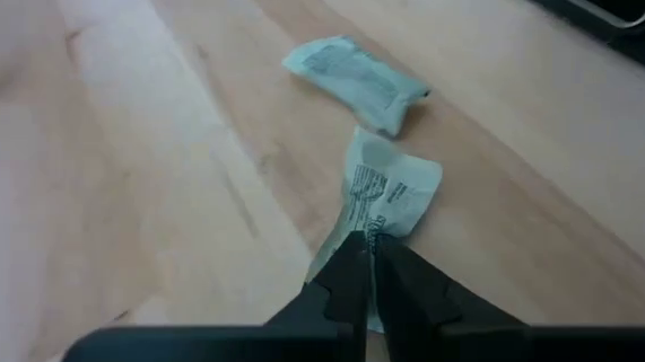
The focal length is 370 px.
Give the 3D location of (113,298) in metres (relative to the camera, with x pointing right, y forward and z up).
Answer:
(-0.063, 0.111, -0.035)

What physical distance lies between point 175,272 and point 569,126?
136mm

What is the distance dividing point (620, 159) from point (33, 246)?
7.60 inches

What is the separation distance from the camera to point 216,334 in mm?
35

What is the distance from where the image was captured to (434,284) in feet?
0.23

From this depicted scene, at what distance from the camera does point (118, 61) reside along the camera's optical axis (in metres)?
0.17

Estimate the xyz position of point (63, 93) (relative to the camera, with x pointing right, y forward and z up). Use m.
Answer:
(-0.111, 0.162, 0.038)

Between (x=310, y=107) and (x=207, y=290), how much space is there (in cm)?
7.3

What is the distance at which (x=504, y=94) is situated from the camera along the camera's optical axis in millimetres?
130

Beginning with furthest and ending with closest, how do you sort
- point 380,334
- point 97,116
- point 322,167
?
1. point 97,116
2. point 322,167
3. point 380,334

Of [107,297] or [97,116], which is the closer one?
[107,297]

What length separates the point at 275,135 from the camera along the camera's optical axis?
0.13 metres

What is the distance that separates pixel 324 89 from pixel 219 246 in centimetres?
7.0

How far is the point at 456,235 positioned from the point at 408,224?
0.048 feet

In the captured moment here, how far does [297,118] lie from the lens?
0.14 metres

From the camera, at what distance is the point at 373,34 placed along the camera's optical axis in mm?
155

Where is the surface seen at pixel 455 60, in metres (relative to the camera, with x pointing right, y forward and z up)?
(0.052, 0.141, 0.047)

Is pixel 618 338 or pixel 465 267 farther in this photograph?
pixel 465 267

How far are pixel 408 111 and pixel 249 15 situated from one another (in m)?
0.09

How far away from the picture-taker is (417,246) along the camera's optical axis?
10.6 cm

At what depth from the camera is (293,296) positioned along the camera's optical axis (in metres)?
0.10

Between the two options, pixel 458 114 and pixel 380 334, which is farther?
pixel 458 114

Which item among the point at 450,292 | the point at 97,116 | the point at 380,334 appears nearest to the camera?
the point at 450,292
